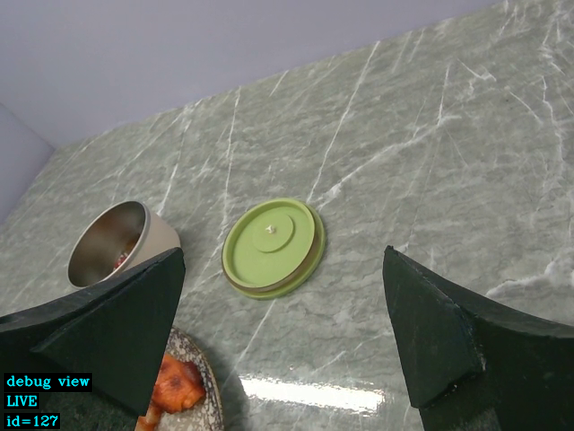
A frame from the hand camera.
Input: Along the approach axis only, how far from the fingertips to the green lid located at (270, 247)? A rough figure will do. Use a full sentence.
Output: To be level with the green lid located at (270, 247), the gripper must still advance 120 mm.
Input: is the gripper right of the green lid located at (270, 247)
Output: Yes
